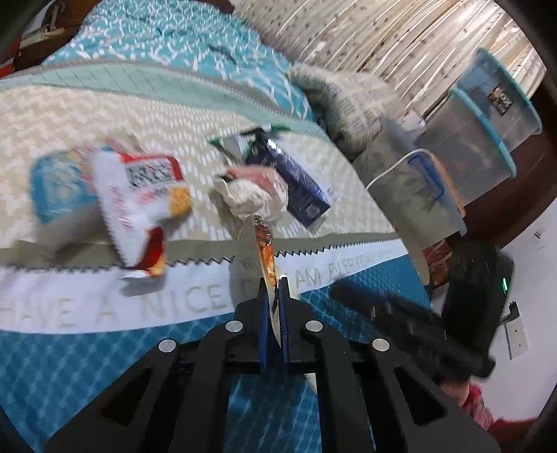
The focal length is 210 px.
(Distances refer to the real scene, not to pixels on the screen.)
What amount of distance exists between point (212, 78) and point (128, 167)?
15.60 inches

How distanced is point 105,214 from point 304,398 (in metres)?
0.198

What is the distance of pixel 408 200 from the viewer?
59.6cm

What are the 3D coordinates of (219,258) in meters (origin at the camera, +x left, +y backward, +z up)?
(0.044, -0.172, -0.020)

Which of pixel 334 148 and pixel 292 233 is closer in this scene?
pixel 292 233

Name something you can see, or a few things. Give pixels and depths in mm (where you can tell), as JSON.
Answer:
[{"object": "dark blue carton", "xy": [296, 181], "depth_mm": 241}, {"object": "crumpled white wad", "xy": [250, 196], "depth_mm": 185}, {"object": "orange snack pouch", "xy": [265, 240], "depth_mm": 143}, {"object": "blue packet", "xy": [55, 187]}, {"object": "red-and-white snack bag", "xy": [139, 196], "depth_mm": 119}, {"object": "patterned pillow", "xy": [347, 101], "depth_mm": 592}]

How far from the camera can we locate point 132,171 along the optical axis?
0.116 metres

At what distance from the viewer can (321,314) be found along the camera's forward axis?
0.198 m

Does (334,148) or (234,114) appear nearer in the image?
(234,114)

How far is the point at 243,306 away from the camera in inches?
3.79

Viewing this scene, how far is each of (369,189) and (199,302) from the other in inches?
27.67

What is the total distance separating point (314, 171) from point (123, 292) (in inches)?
9.43

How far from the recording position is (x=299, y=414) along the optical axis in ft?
0.416

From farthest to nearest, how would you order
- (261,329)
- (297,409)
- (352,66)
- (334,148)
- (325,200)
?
(352,66) > (334,148) > (325,200) > (297,409) > (261,329)

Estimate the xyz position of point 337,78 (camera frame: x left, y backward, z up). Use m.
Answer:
(-0.238, -0.604, 0.571)

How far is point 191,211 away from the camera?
18.3cm

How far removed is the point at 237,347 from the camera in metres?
0.071

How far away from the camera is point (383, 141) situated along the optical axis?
602 millimetres
